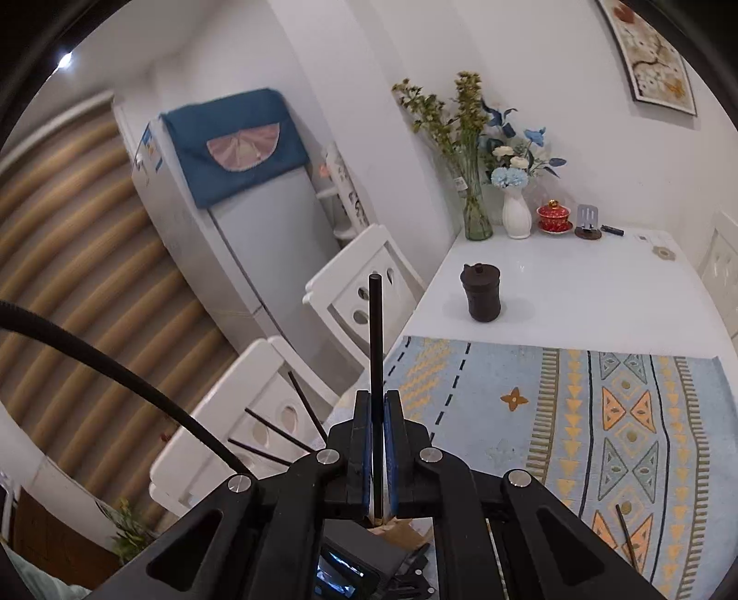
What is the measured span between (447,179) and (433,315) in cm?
46.5

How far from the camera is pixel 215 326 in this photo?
4.552 feet

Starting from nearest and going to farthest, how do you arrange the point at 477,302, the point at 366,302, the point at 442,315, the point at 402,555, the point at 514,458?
the point at 402,555, the point at 514,458, the point at 477,302, the point at 442,315, the point at 366,302

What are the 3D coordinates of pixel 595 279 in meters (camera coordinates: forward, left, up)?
(0.498, -0.520, 0.110)

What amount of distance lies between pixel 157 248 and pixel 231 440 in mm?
1231

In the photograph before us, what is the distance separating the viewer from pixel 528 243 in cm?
71.1

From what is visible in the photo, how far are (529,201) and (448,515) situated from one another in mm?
944

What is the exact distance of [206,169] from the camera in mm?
685

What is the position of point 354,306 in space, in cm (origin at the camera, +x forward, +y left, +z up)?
(65.4, 3.6, 4.7)

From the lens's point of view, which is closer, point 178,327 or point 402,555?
point 402,555

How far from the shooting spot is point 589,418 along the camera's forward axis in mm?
298

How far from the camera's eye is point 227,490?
6.2 centimetres

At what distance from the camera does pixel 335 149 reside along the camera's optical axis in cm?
76.1

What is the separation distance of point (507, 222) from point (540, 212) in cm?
11.7

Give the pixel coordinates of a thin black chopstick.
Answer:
(375, 341)

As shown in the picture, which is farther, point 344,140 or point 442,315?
point 344,140

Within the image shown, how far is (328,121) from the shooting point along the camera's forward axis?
69.5 cm

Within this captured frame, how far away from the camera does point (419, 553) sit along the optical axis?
25.1 centimetres
